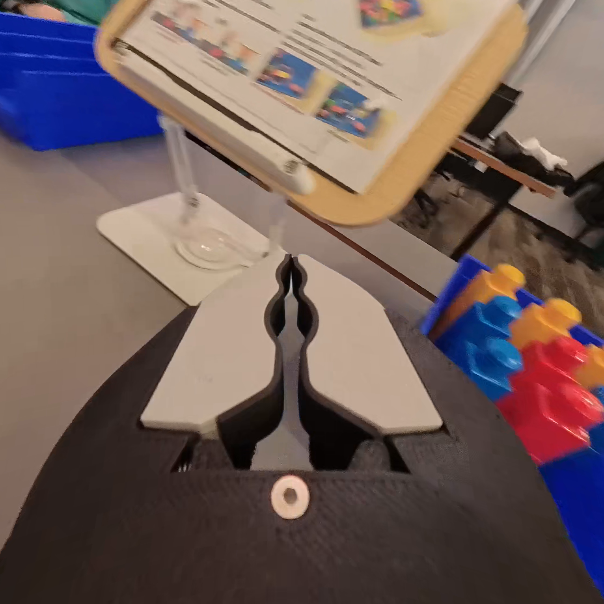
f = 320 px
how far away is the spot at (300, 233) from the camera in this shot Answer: about 49.6 centimeters
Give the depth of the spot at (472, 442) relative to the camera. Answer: about 6.6 centimeters
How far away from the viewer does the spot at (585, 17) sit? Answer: about 289.6 centimeters
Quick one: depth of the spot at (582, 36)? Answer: about 296.6 centimeters
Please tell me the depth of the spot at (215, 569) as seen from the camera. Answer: about 4.6 centimeters
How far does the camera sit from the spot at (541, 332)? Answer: about 33.5 centimeters
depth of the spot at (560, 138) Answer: about 342.1 centimeters
